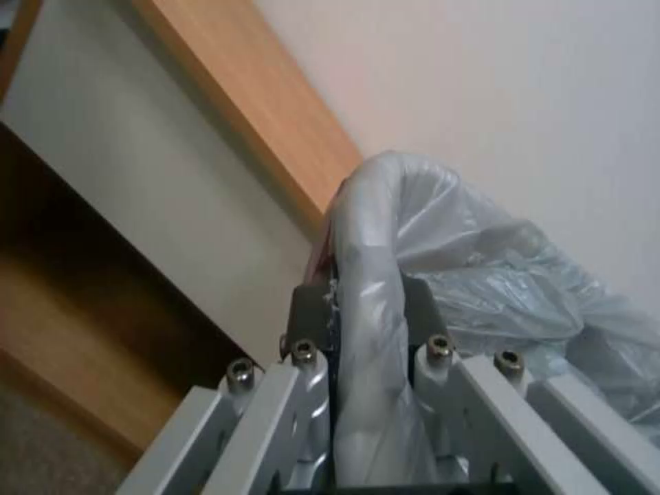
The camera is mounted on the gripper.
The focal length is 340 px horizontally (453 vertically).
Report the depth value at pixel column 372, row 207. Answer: 13.4 cm
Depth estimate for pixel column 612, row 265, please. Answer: 45.2 cm
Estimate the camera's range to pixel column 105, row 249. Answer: 56.4 cm
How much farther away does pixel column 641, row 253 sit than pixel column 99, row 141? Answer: 14.2 cm
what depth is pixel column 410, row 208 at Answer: 17.0 cm
